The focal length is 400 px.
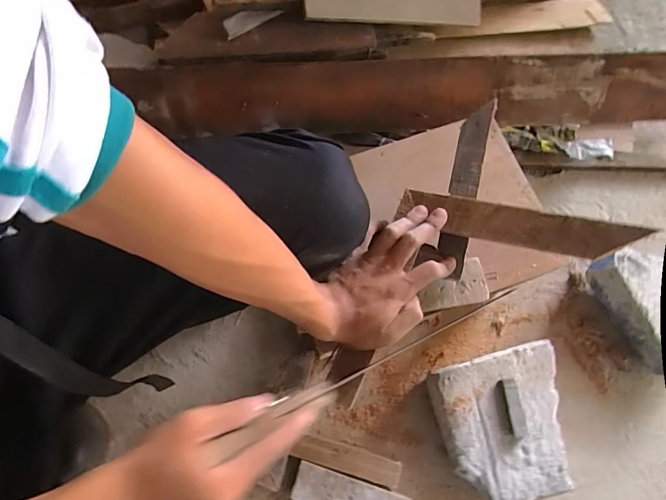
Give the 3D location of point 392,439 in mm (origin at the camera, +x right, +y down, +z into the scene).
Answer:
(93, 297, 625)

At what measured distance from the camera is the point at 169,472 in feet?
0.906

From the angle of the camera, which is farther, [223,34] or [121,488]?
[223,34]

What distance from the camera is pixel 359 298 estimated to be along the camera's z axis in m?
0.390

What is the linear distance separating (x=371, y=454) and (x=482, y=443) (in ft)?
0.529

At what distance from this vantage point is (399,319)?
1.270 ft

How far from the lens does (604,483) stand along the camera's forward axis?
620 millimetres

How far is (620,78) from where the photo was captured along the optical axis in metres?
0.764

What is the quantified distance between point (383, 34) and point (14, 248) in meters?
0.657

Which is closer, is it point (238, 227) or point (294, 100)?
point (238, 227)

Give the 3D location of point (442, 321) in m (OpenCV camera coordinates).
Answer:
(0.188, 0.123, 0.692)

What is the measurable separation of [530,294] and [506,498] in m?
0.323

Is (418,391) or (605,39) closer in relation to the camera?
(418,391)

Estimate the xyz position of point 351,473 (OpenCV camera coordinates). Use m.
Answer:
(0.027, 0.329, 0.589)

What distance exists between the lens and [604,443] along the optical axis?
2.099ft

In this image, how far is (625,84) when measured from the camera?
0.770 m

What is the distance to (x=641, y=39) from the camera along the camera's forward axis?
3.038 feet

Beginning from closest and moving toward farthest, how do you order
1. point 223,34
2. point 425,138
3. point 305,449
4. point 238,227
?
point 238,227 < point 425,138 < point 305,449 < point 223,34

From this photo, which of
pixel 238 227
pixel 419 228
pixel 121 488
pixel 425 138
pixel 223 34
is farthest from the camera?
pixel 223 34

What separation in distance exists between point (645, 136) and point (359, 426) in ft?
2.574

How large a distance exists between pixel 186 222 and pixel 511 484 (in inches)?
23.20

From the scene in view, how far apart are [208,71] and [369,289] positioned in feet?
1.662

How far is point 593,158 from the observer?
29.32 inches
